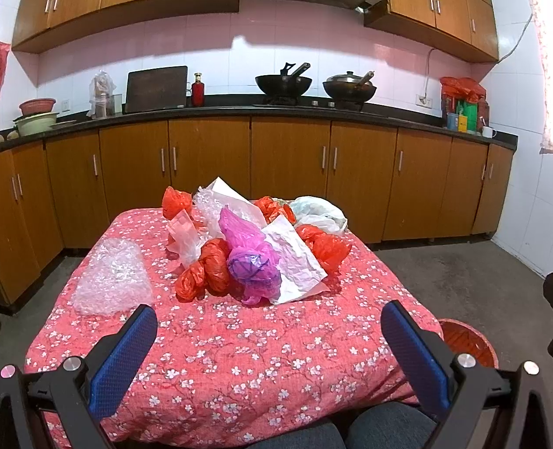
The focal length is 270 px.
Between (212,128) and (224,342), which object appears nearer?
(224,342)

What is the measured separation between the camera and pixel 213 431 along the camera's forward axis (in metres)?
0.22

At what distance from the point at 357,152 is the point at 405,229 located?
58.6 centimetres

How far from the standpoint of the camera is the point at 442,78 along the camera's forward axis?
1.67m

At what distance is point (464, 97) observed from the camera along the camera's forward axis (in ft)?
5.08

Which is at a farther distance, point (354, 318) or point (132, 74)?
point (132, 74)

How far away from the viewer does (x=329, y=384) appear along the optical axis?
242 millimetres

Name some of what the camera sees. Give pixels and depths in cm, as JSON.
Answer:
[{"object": "trash", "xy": [248, 245], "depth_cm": 36.8}]

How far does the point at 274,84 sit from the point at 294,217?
1087 mm

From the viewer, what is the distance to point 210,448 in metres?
0.22

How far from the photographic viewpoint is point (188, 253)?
39.4 cm

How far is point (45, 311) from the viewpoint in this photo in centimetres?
85.9

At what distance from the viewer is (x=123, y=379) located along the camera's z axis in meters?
0.07

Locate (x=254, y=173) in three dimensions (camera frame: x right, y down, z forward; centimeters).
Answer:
(-10.4, -24.3, 126.1)

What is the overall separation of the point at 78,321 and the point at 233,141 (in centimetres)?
105.1

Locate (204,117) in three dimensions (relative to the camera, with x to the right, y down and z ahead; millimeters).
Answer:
(-322, -487, 1126)

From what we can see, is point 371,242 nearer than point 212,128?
No

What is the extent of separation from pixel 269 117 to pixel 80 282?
41.99 inches
